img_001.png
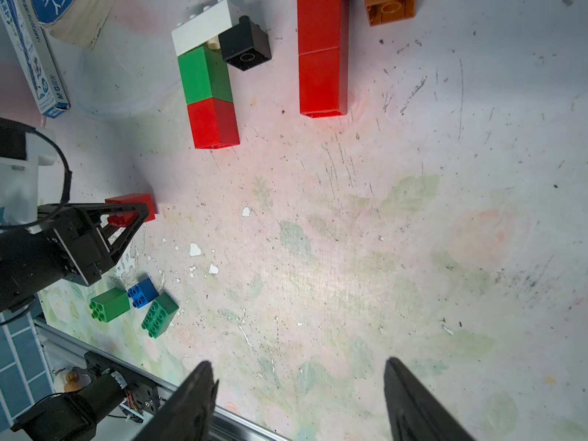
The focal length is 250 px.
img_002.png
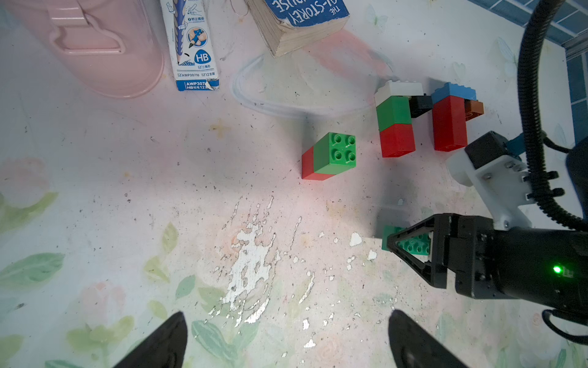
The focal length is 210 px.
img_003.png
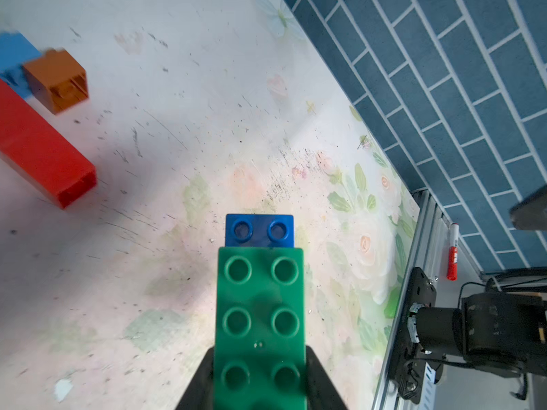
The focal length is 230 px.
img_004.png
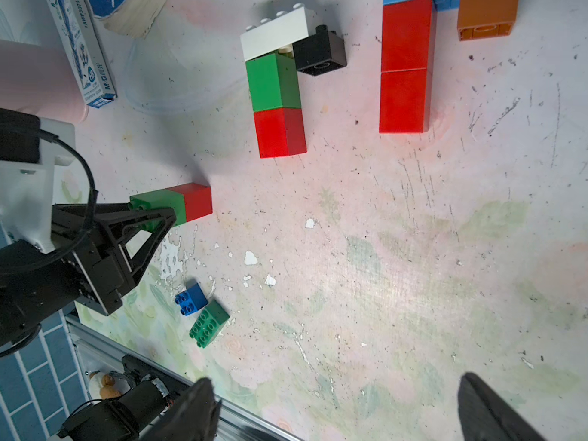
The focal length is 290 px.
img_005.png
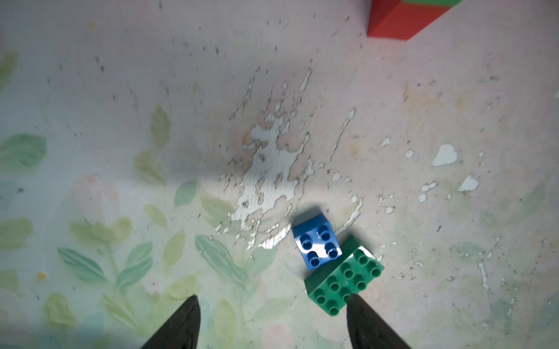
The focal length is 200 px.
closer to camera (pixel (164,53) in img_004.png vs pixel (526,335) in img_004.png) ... pixel (526,335) in img_004.png
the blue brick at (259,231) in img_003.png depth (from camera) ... 9.3 centimeters
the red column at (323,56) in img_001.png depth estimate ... 18.8 centimeters
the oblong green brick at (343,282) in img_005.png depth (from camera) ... 17.2 centimeters
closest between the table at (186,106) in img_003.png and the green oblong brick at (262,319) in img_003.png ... the green oblong brick
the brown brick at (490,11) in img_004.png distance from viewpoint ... 16.1 centimeters
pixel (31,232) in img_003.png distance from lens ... 15.2 centimeters
